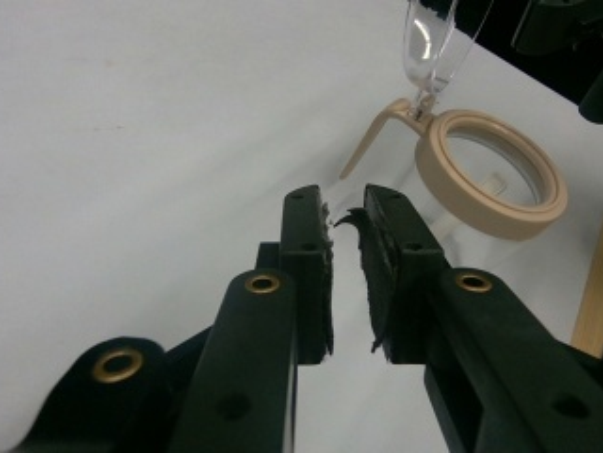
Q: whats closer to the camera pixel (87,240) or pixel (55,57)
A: Pixel (87,240)
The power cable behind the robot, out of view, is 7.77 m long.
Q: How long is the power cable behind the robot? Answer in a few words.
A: 7.77 m
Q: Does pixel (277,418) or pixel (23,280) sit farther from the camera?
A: Pixel (23,280)
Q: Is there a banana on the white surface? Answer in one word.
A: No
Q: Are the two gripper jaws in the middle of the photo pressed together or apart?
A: The two jaws are slightly apart, with a gap between them.
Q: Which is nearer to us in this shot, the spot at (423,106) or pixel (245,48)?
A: The spot at (423,106)
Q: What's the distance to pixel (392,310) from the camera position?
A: About 8.3 cm
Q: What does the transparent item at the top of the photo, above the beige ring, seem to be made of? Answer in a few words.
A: Clear plastic or glass
